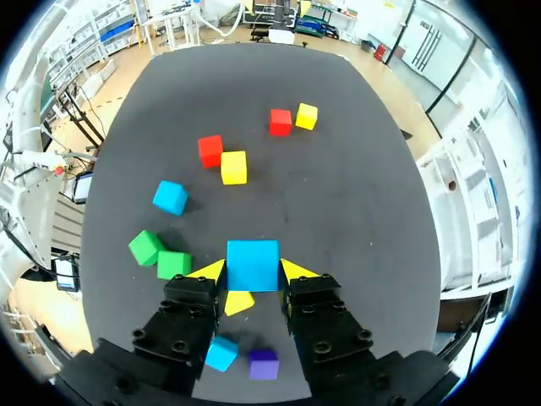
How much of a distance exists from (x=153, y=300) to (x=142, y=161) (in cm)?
20.5

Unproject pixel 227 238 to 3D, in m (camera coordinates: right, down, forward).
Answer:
(-0.036, 0.051, 0.208)

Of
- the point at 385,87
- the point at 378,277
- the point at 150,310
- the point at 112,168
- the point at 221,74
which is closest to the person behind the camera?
the point at 150,310

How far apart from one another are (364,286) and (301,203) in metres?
0.153

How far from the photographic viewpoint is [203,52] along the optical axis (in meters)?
0.382

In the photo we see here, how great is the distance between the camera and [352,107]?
0.324m

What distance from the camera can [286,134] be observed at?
269mm

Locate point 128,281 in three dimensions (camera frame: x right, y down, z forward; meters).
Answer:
(-0.172, 0.113, 0.171)

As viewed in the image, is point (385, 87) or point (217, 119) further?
point (385, 87)

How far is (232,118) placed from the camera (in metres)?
0.278

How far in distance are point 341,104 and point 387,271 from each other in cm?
33.8

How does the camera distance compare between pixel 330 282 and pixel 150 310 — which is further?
pixel 150 310

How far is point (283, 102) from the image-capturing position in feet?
0.996

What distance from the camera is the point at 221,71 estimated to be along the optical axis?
336 mm

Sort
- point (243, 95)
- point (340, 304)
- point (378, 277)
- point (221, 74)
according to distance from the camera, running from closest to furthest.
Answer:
point (340, 304) → point (378, 277) → point (243, 95) → point (221, 74)

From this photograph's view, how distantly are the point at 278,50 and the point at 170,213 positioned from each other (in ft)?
1.757

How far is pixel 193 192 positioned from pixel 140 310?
0.181 metres

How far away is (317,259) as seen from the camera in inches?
8.11

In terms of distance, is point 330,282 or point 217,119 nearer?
point 330,282

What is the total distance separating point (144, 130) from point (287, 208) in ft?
0.923

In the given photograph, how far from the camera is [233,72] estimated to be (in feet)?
1.103

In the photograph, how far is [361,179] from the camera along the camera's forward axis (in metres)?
0.255

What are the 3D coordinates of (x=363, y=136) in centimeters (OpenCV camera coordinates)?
(20.5, -11.7, 29.2)
